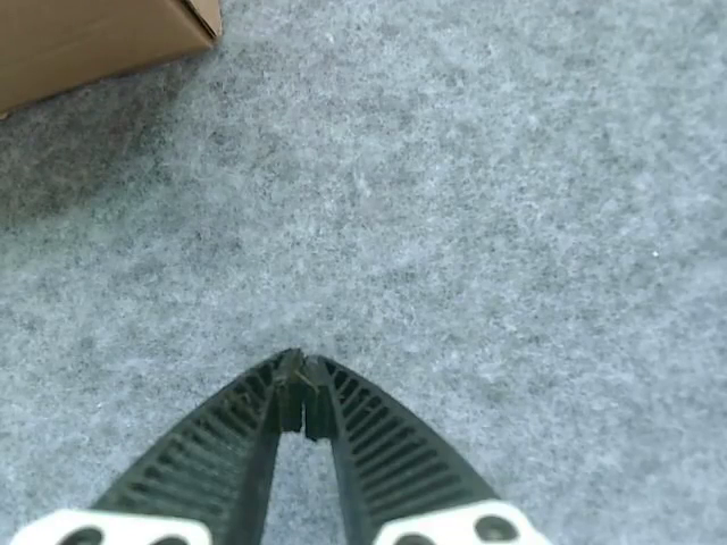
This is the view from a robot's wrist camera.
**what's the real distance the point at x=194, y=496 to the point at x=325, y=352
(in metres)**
Somewhere around 0.060 meters.

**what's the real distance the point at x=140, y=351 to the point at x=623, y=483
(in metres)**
Somewhere around 0.130 meters.

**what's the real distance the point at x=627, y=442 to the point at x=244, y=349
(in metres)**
Somewhere around 0.098 meters.

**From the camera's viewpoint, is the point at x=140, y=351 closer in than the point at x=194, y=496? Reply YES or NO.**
NO

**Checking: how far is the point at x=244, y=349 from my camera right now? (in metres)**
Its depth is about 0.143 meters.

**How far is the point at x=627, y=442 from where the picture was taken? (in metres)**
Roughly 0.120 meters from the viewpoint.

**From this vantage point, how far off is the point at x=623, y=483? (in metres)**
Looks like 0.120 meters.

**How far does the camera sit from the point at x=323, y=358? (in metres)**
Estimated at 0.127 meters.

